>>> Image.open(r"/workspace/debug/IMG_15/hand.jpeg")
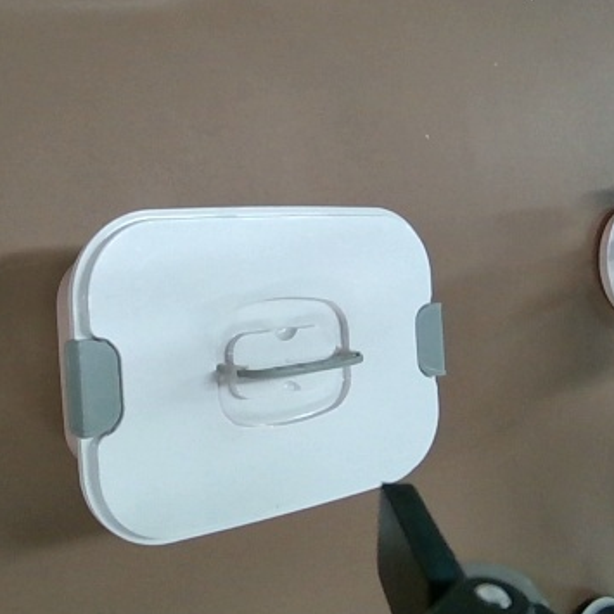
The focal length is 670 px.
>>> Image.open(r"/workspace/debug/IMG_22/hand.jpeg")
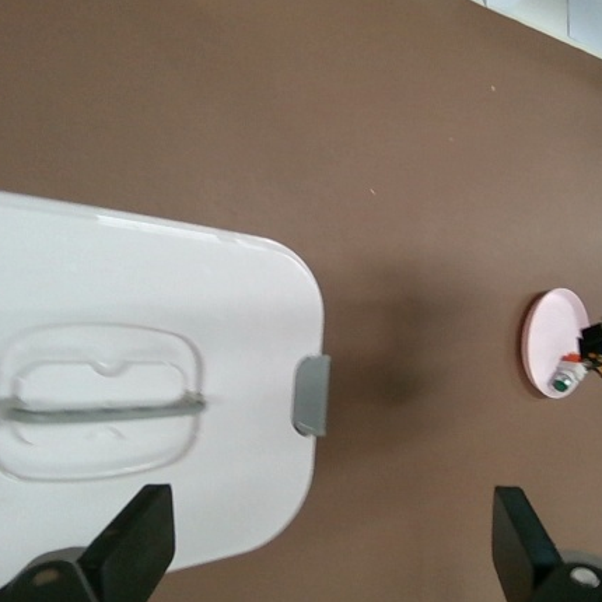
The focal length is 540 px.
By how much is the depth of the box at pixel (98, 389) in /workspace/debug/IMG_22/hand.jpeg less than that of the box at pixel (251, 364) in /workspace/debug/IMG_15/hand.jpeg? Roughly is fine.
17cm

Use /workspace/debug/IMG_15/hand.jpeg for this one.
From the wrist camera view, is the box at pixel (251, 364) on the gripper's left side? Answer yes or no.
no

